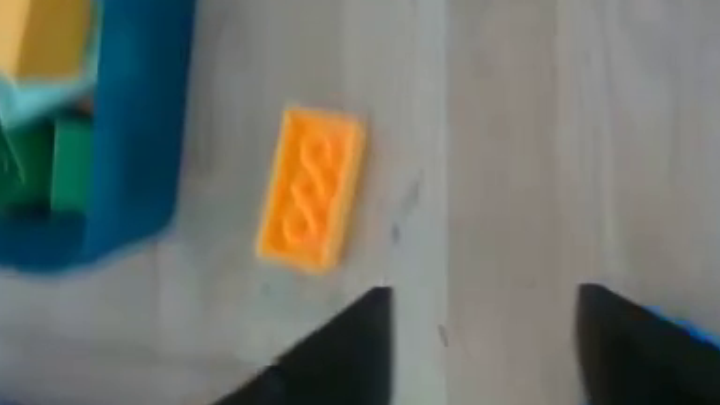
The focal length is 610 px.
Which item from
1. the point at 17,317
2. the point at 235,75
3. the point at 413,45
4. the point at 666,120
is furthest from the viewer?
the point at 17,317

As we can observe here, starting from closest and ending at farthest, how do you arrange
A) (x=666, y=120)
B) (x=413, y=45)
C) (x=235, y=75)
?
(x=666, y=120) → (x=413, y=45) → (x=235, y=75)

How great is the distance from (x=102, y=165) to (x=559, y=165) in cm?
17.8

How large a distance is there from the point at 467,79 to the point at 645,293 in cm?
11.6

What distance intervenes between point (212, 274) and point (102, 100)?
0.098 m

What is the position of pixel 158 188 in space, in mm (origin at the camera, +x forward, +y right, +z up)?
(279, -88, 6)

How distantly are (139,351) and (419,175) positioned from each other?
0.161 metres

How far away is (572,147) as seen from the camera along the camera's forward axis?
0.244 metres

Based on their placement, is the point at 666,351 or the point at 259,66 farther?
the point at 259,66

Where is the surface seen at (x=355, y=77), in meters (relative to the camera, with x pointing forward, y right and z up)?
(0.271, -0.001, 0.055)

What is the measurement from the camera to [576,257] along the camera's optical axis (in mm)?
245

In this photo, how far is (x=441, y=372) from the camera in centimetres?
26.3

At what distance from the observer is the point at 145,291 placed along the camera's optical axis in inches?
11.95

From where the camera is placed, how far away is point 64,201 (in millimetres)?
250

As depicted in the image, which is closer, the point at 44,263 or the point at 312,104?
the point at 44,263

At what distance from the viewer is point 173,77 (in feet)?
0.909

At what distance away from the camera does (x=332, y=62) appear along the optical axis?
27.4 cm

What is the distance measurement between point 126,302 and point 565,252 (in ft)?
0.684

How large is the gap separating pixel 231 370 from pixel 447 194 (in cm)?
13.1

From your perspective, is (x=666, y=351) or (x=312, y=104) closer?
(x=666, y=351)

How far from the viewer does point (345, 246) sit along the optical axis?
0.899 ft

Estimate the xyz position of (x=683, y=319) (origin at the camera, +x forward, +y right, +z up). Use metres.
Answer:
(0.233, 0.131, -0.048)

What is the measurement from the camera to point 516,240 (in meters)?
0.252
